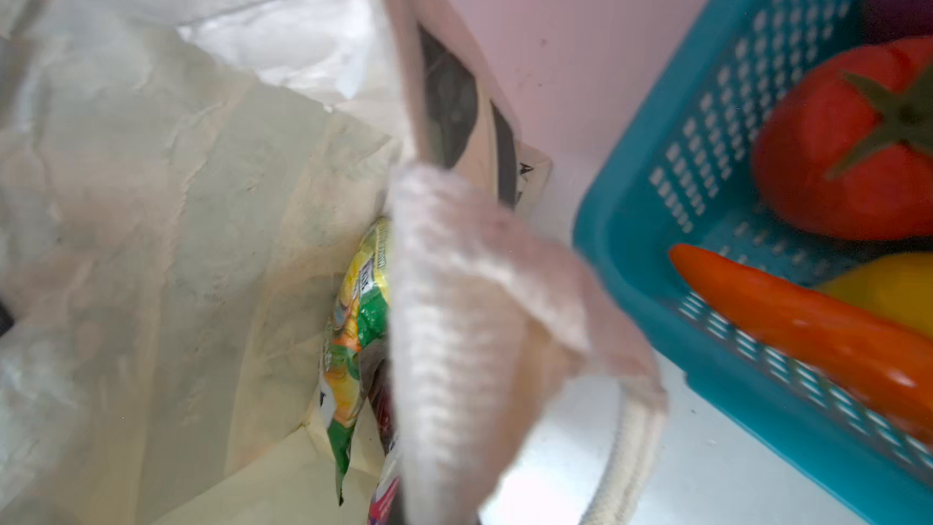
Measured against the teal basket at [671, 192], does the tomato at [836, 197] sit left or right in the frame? right
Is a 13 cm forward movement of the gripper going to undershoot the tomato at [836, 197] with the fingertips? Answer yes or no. no
